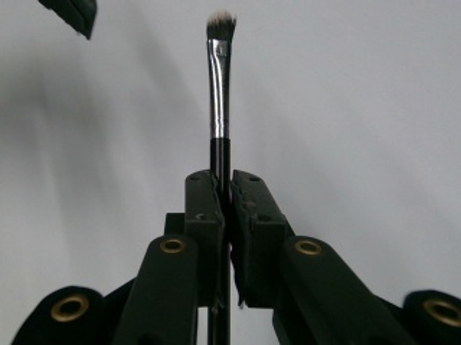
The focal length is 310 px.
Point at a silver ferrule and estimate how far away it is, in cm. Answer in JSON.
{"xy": [218, 46], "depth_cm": 10.0}
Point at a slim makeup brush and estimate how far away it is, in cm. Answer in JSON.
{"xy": [221, 23], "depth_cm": 10.3}
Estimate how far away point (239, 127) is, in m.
0.22
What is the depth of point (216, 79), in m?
0.10
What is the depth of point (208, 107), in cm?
22.8
